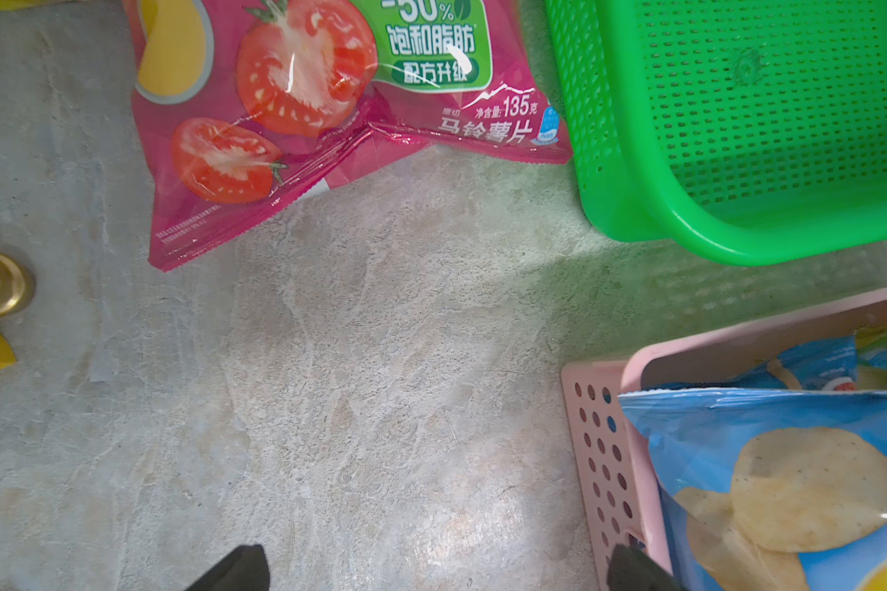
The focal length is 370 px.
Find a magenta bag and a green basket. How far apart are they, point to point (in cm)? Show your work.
Magenta bag: at (286, 95), depth ≈ 14.1 cm
Green basket: at (777, 130), depth ≈ 28.4 cm
Difference in the image plane ≈ 32.3 cm
Depth difference = 28.4 − 14.1 = 14.3 cm
Distance = √(difference in the image plane² + depth difference²) = √(32.3² + 14.3²) = 35.3 cm
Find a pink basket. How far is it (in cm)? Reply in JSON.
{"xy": [593, 423], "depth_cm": 21.3}
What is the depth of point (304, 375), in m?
0.220
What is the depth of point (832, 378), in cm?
18.2
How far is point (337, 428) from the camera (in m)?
0.223
